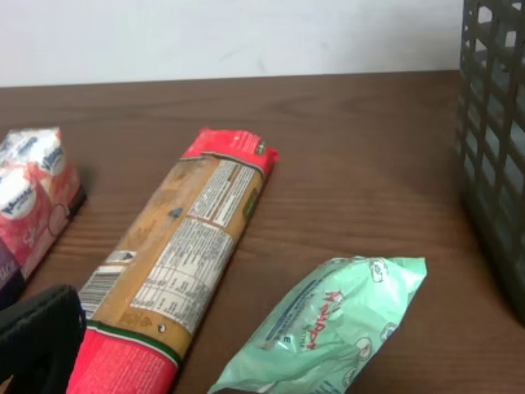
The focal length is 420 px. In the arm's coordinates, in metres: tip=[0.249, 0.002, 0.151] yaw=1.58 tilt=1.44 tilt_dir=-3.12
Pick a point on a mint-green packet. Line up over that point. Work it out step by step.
Mint-green packet: pixel (331, 323)
Going straight down, the gripper lands: below the picture
Offset right in the picture ≈ 0.020 m
Offset up in the picture ≈ 0.079 m
Picture right, in the arm's axes = (cos(yaw), sin(yaw)) = (cos(1.58), sin(1.58)) = (-0.009, 1.000)
Picture up, in the arm's axes = (-sin(yaw), cos(yaw)) = (-1.000, -0.009)
Move = offset right × picture right + offset up × picture up = 0.020 × (-0.009, 1.000) + 0.079 × (-1.000, -0.009) = (-0.079, 0.019) m
Goal = tip + move = (0.249, 0.002) + (-0.079, 0.019) = (0.170, 0.021) m
Length of the move = √((-0.079)² + 0.019²) = 0.081 m
Lined up already (within 0.02 m)? 0.081 ≥ 0.02, so no
